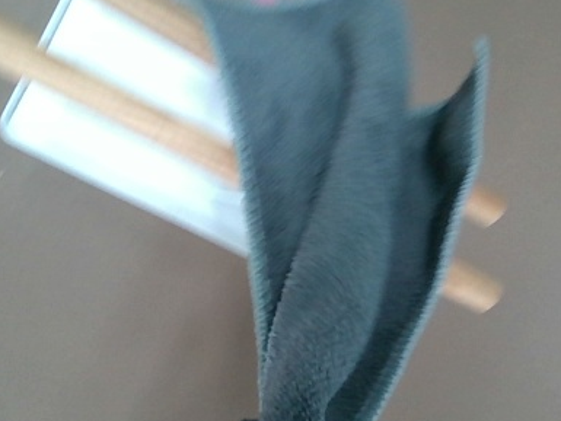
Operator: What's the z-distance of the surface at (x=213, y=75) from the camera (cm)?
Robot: about 24.8 cm
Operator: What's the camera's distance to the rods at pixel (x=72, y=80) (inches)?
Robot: about 7.9 in
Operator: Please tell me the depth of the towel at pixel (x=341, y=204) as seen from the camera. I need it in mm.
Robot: about 170 mm
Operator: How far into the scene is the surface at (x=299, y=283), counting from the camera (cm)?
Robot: about 15.9 cm
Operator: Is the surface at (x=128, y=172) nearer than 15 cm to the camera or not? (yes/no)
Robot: no
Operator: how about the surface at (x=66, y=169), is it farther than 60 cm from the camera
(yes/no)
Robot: no
